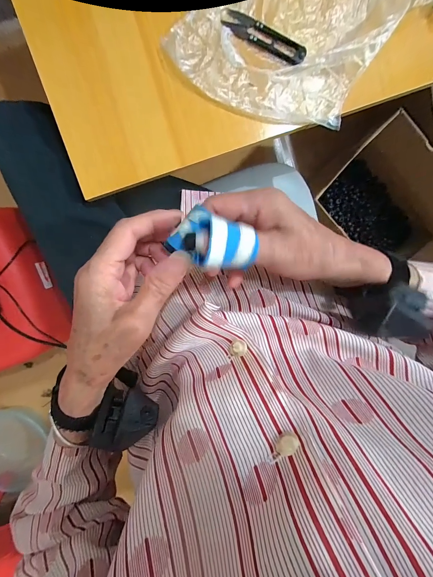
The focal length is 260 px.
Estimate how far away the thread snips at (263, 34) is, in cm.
30.4
